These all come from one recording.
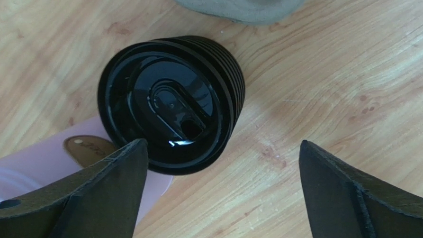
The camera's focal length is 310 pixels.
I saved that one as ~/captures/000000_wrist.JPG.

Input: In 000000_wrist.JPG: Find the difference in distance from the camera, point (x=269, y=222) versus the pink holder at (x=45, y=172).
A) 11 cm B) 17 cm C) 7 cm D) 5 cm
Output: A
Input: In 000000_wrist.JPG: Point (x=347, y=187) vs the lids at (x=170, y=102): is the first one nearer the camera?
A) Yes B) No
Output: A
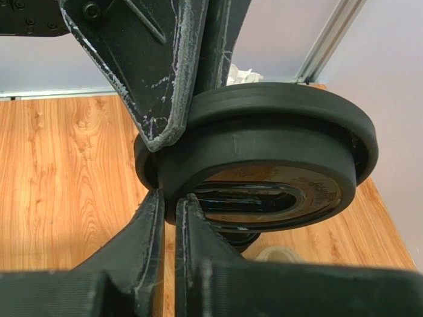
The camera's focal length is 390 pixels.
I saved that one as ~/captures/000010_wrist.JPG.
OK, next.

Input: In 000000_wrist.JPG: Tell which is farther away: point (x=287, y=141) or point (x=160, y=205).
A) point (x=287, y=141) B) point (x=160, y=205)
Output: B
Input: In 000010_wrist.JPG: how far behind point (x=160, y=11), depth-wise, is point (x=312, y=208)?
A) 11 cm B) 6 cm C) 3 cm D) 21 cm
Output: C
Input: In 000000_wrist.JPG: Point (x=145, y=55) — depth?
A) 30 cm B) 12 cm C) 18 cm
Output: C
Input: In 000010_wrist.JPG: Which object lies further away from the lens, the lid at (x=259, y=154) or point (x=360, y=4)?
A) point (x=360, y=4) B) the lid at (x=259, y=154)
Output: A
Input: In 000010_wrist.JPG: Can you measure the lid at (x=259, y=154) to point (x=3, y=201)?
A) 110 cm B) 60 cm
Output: B
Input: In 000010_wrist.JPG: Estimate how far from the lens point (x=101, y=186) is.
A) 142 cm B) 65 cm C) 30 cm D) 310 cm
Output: B
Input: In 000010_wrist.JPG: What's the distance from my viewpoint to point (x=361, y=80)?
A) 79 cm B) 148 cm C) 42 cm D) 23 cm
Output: A
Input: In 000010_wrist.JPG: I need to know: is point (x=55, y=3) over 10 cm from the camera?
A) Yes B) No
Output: A
